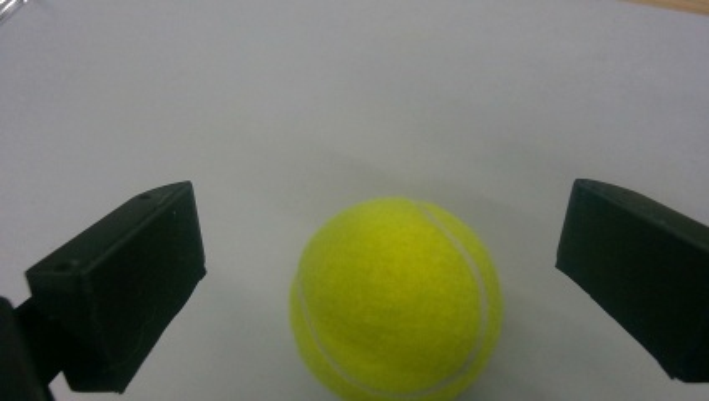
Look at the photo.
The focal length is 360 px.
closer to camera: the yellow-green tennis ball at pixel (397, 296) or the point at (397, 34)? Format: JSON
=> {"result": "yellow-green tennis ball at pixel (397, 296)"}
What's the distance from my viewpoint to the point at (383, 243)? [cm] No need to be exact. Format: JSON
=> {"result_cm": 10}
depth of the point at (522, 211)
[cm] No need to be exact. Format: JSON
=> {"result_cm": 16}
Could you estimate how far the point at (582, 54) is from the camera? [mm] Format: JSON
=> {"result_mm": 182}
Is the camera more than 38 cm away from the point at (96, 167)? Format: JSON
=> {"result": false}
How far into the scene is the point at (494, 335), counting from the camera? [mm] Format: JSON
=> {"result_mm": 105}
